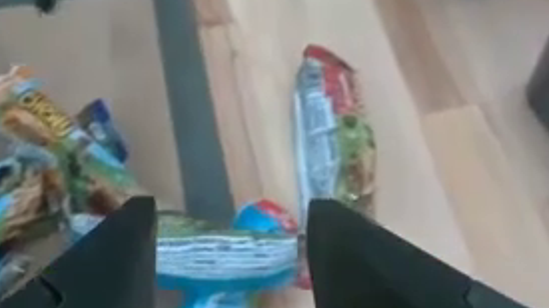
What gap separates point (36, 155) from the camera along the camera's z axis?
12.90 inches

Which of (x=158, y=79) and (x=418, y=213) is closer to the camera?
(x=418, y=213)

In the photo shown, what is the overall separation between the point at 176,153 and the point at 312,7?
13.7cm

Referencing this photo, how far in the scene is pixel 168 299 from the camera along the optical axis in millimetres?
334

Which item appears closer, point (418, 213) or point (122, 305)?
point (122, 305)

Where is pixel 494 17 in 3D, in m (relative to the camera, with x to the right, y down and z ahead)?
(0.137, -0.087, 0.432)

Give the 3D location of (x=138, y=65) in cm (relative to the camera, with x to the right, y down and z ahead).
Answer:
(-8.6, -5.6, 39.9)

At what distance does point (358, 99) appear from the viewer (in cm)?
37.6

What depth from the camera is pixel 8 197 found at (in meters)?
0.312

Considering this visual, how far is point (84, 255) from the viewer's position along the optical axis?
0.080 m

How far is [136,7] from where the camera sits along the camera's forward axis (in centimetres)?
42.0

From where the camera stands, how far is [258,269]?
294 mm

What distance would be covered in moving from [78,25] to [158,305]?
0.193 meters

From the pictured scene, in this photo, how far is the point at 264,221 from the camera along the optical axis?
0.337 m

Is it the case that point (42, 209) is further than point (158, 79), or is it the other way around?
point (158, 79)

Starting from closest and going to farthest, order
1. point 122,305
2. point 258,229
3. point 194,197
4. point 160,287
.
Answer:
point 122,305, point 160,287, point 258,229, point 194,197

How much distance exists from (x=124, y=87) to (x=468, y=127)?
0.203 meters

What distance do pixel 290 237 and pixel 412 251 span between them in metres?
0.213

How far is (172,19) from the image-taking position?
0.417 metres

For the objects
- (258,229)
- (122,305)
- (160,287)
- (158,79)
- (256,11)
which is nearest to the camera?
(122,305)

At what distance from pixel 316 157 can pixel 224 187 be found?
5.3cm

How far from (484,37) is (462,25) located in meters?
0.015

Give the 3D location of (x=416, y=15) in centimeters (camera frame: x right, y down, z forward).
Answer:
(8.9, -8.9, 43.0)
